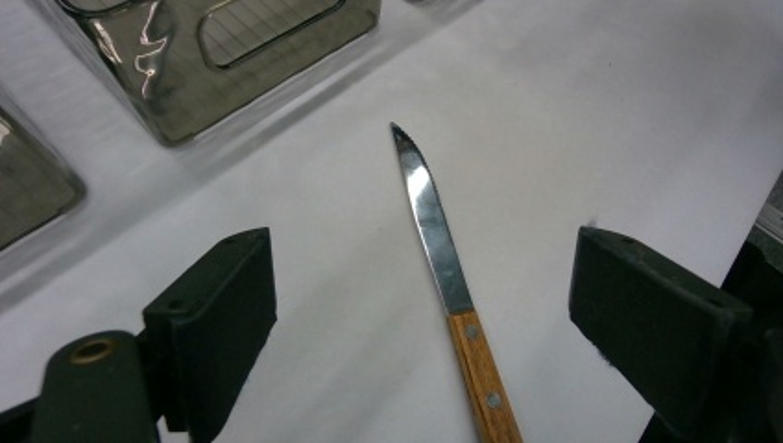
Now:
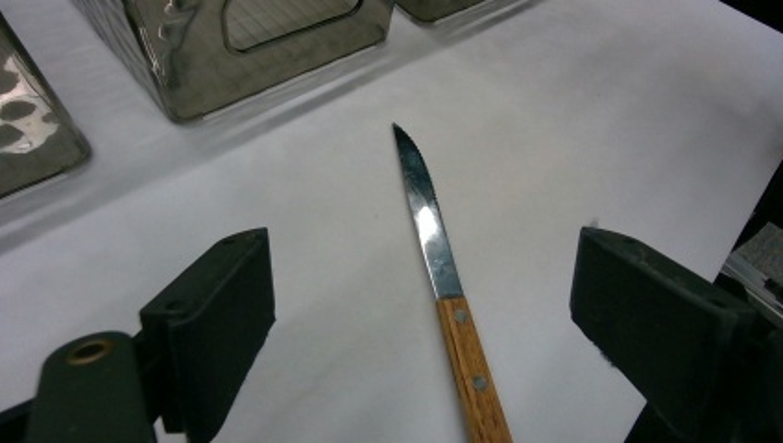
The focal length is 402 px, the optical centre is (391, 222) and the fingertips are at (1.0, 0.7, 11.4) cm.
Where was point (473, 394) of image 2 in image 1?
[487, 412]
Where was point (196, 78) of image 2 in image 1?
[182, 98]
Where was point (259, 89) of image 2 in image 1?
[249, 99]
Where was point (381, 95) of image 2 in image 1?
[376, 90]
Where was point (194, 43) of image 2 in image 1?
[174, 68]
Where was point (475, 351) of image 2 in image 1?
[488, 367]
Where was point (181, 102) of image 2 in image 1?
[170, 125]
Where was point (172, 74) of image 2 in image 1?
[155, 103]
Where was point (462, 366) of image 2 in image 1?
[475, 383]
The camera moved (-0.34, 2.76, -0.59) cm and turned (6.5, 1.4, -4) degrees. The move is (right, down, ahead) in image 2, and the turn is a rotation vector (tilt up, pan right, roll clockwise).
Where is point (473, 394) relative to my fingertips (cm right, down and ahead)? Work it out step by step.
Same point in image 1: (487, 412)
Lens distortion: small
Corrected for the turn = (487, 412) rotated by (-6.5, -1.4, 4) degrees = (467, 476)
Disparity in y = 476 - 394 = 82 px
Pixels from centre = 476 - 222 = 254 px
Depth = (focal length * move down - pixels from centre * move ahead) / disparity = (402 * 2.76 - 254 * (-0.59)) / 82 = (1109.52 - (-149.86)) / 82 = 1259.38 / 82 = 15.4 cm
Right of the camera = (x - centre x) * depth / focal length = (473 - 391) * 15.4 / 402 = 3.1 cm
Down from the camera = (y - centre y) * depth / focal length = (394 - 222) * 15.4 / 402 = 6.6 cm
Offset = (right, down, depth) - fingertips = (3.1, 6.6, 15.4) - (1.0, 0.7, 11.4) = (2.1, 5.9, 4.0) cm
Between the fingers? no
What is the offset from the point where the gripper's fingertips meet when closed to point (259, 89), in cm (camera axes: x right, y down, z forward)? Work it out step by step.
Same point in image 1: (249, 99)
Lens distortion: small
Corrected for the turn = (249, 99) rotated by (-6.5, -1.4, 4) degrees = (249, 137)
Disparity in y = 137 - 89 = 48 px
Pixels from centre = 137 - 222 = -85 px
Depth = (focal length * move down - pixels from centre * move ahead) / disparity = (402 * 2.76 - (-85) * (-0.59)) / 48 = (1109.52 - 50.15) / 48 = 1059.37 / 48 = 22.1 cm
Right of the camera = (x - centre x) * depth / focal length = (259 - 391) * 22.1 / 402 = -7.3 cm
Down from the camera = (y - centre y) * depth / focal length = (89 - 222) * 22.1 / 402 = -7.3 cm
Offset = (right, down, depth) - fingertips = (-7.3, -7.3, 22.1) - (1.0, 0.7, 11.4) = (-8.3, -8.0, 10.7) cm
Between the fingers? no
